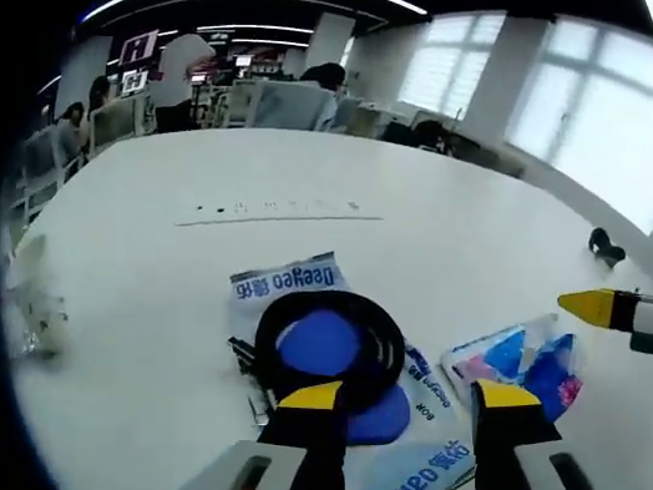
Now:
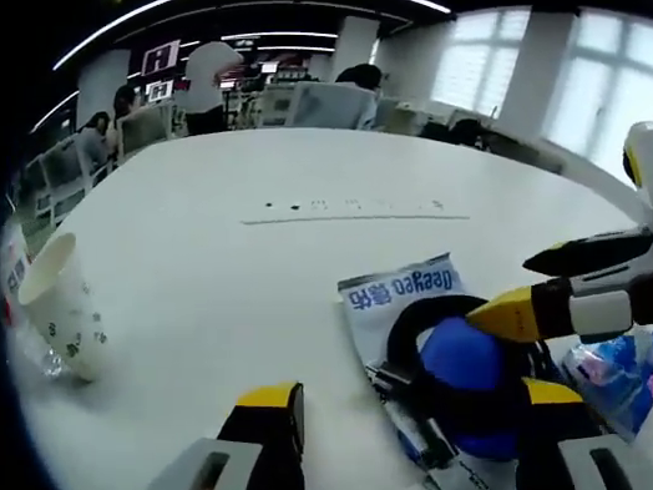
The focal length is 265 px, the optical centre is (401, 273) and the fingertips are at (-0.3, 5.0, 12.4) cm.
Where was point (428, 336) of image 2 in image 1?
[294, 324]
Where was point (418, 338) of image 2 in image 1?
[288, 326]
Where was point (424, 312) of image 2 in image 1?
[293, 304]
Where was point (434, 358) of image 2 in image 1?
[292, 343]
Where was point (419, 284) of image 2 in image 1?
[298, 280]
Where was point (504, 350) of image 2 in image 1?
[360, 342]
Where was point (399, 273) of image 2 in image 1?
[282, 269]
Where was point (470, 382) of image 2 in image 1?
[315, 367]
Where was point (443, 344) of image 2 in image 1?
[303, 333]
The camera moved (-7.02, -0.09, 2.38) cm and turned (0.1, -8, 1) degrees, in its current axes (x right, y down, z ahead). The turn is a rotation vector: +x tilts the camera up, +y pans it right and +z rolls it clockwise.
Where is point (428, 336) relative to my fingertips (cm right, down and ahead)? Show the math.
Match in image 1: (294, 324)
Lens distortion: too large to triangulate
Depth ≈ 16.8 cm
Right of the camera = (x − centre x) × depth ÷ focal length = (428 − 401) × 16.8 ÷ 265 = 1.7 cm
Down from the camera = (y − centre y) × depth ÷ focal length = (336 − 273) × 16.8 ÷ 265 = 4.0 cm
Offset = (right, down, depth) − fingertips = (1.7, 4.0, 16.8) − (-0.3, 5.0, 12.4) = (2.0, -1.0, 4.4) cm
Is that point where the fingertips would close? no
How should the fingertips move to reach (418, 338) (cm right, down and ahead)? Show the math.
Match in image 1: (288, 326)
Lens distortion: too large to triangulate
Depth ≈ 16.5 cm
Right of the camera = (x − centre x) × depth ÷ focal length = (418 − 401) × 16.5 ÷ 265 = 1.1 cm
Down from the camera = (y − centre y) × depth ÷ focal length = (338 − 273) × 16.5 ÷ 265 = 4.0 cm
Offset = (right, down, depth) − fingertips = (1.1, 4.0, 16.5) − (-0.3, 5.0, 12.4) = (1.4, -1.0, 4.1) cm
Is that point where the fingertips would close? no
